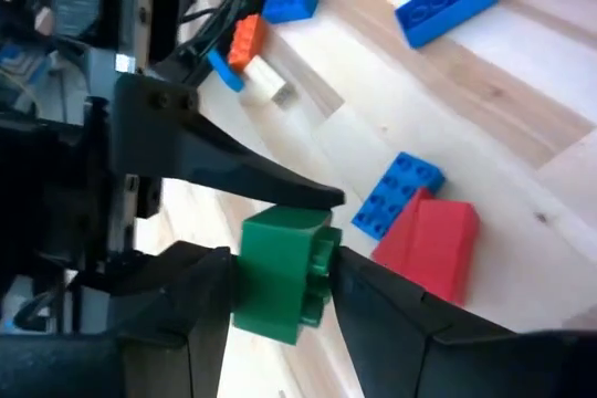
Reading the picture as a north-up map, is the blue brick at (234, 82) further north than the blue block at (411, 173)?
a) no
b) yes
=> b)
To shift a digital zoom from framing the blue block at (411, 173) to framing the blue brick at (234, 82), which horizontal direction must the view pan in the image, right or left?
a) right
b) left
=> b)
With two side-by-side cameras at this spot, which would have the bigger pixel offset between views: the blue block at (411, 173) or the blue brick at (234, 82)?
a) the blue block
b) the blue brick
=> a)
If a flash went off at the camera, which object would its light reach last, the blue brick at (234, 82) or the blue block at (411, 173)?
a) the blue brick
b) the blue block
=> a)
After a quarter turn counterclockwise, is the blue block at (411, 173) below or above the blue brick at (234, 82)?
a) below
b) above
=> b)
